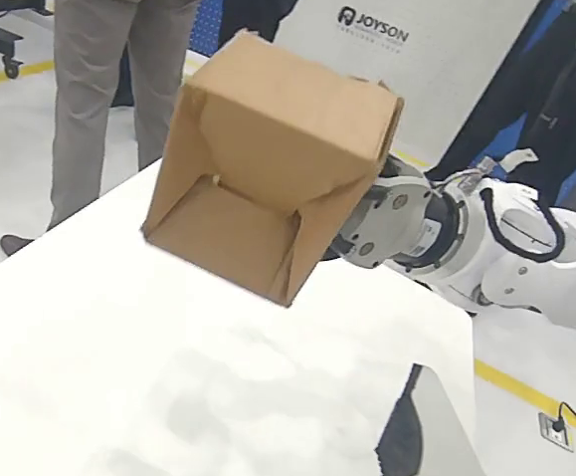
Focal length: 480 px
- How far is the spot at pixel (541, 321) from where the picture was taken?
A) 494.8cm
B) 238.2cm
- B
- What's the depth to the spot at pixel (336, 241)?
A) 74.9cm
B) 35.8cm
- B
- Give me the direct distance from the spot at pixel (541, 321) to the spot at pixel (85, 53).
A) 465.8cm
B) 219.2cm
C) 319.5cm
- B
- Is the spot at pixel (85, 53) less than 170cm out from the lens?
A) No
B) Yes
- B
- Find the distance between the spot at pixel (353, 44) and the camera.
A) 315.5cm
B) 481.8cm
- A
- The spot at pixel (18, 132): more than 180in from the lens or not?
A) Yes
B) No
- B
